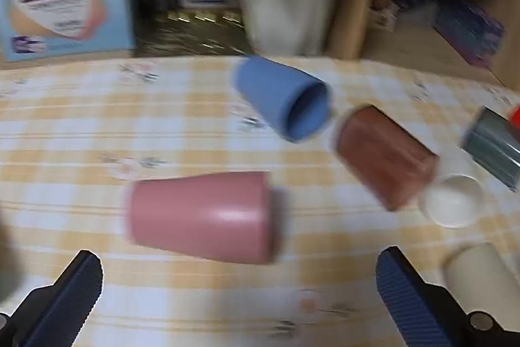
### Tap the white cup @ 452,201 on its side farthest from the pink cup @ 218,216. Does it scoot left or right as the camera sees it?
Left.

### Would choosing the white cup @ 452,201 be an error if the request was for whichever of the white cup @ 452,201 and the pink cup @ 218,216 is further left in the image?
Yes.

